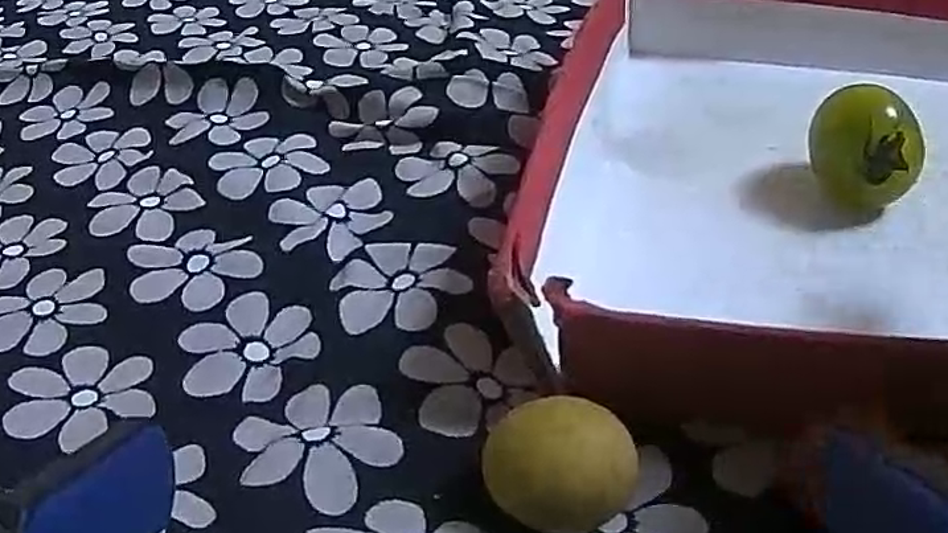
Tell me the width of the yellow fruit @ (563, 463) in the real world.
0.026 m

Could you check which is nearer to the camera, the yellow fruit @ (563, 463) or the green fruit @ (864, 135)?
the yellow fruit

